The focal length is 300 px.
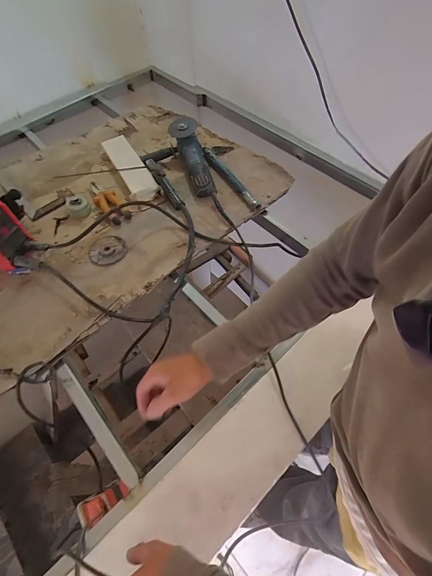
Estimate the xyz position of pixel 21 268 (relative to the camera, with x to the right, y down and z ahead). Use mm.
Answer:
(-477, -48, 730)

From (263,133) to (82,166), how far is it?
63.1 cm

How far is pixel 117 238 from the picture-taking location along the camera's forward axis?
78.7cm

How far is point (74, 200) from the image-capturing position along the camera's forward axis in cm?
80.8

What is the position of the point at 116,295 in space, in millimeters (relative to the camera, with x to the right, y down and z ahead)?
(-236, 17, 708)

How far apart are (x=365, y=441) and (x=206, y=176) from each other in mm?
706

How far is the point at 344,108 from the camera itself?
944 mm

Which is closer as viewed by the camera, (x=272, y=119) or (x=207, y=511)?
(x=207, y=511)

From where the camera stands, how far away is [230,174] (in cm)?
87.1

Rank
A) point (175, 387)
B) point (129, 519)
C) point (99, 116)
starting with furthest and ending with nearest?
point (99, 116)
point (129, 519)
point (175, 387)

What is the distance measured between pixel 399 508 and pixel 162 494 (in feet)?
1.305

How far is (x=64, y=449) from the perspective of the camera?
214.5 centimetres

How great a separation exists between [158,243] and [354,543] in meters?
0.707

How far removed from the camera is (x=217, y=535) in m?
0.469

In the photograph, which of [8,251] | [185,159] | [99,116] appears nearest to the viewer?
[8,251]

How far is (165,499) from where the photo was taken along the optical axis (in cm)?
49.7

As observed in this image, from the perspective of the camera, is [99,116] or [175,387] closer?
[175,387]

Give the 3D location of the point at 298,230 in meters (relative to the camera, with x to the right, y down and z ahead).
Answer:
(0.302, -0.213, 1.092)

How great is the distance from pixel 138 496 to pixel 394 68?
4.339ft

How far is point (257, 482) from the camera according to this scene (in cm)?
51.8

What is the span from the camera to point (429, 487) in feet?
0.657

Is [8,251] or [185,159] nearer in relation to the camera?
[8,251]

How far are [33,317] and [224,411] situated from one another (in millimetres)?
476
